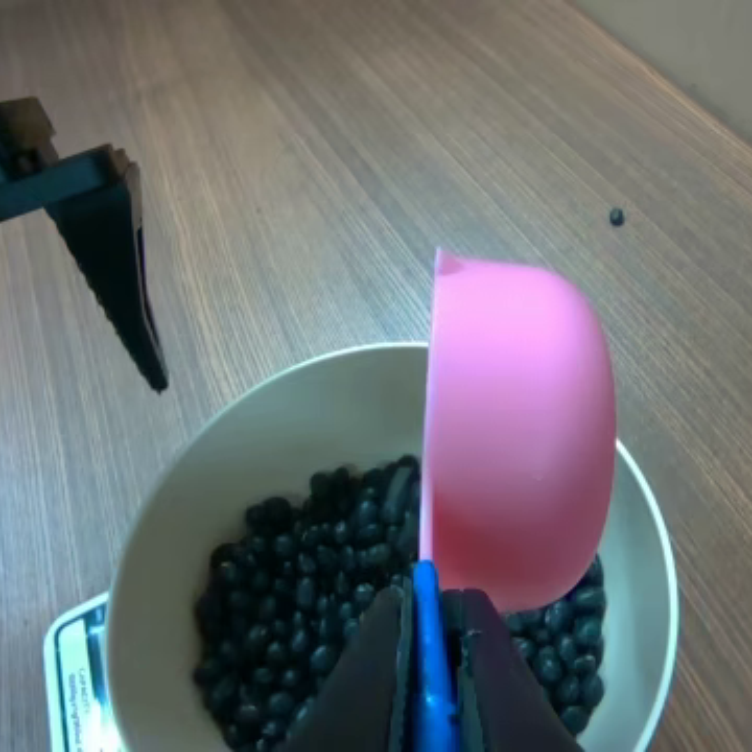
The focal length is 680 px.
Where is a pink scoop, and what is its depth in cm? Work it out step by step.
Location: (519, 410)
Endpoints: (510, 611), (528, 269)
Size in the image = √((528 − 510)² + (611 − 269)²) = 342 px
True size ≈ 6.7 cm
Distance from the camera = focal length × true size ÷ size in the image = 680 × 6.7 ÷ 342 = 13.3 cm
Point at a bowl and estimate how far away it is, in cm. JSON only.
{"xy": [333, 414], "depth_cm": 26.2}
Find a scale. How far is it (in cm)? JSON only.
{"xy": [69, 665], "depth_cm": 27.7}
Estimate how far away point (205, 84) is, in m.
0.567
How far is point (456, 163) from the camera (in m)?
0.466
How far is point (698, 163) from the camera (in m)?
0.441
